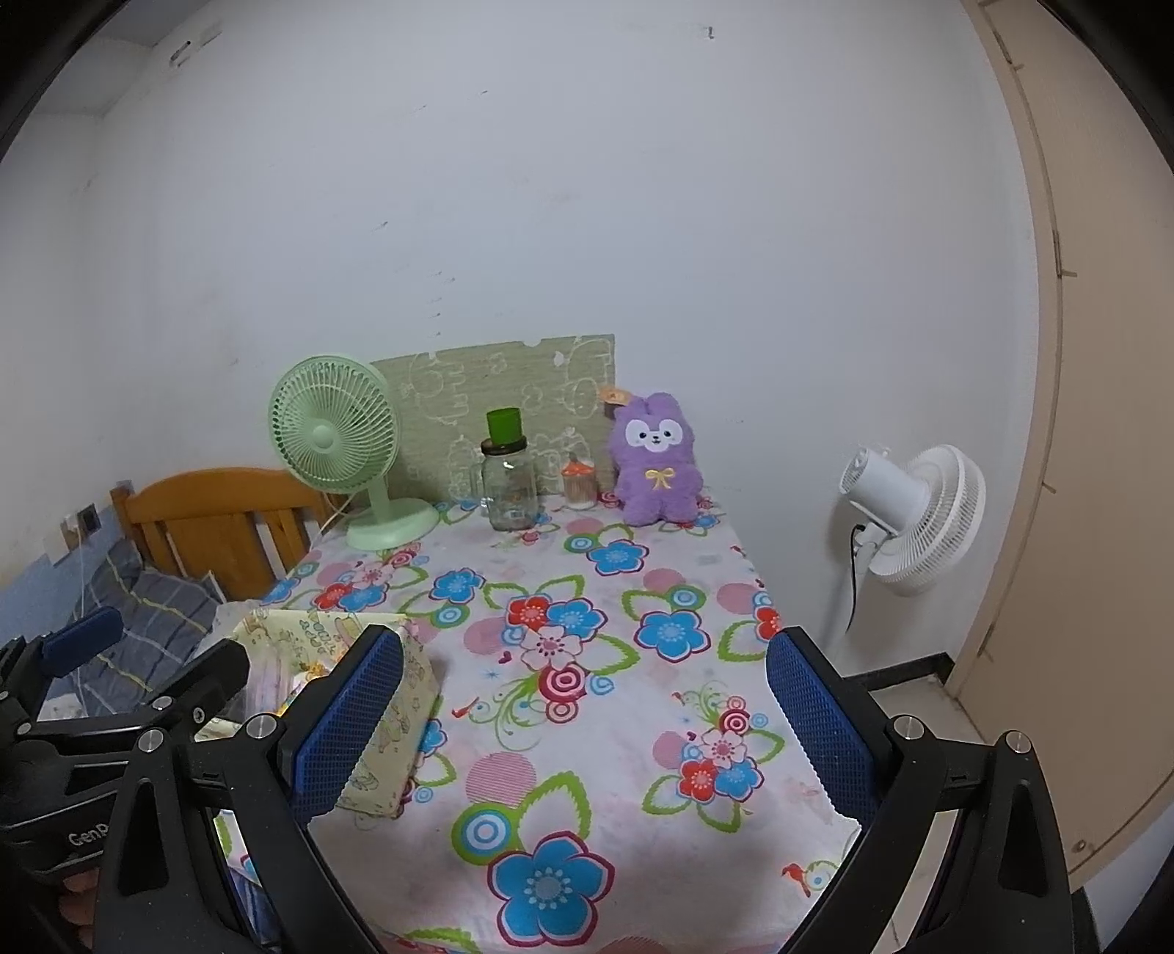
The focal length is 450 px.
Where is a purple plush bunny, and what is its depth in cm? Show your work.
Pixel: (650, 445)
Edges: (617, 465), (693, 454)
Apparent span = √((693 - 617)² + (465 - 454)²) = 77 px
Real span ≈ 12.2 cm
Depth = focal length · real span / apparent span = 450 · 12.2 / 77 = 71.3 cm
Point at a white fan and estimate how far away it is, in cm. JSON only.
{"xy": [923, 508], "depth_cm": 61.3}
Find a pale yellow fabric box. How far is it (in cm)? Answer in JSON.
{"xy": [307, 637], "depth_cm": 37.1}
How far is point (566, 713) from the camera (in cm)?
37.4
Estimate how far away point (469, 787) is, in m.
0.303
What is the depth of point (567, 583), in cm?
57.0
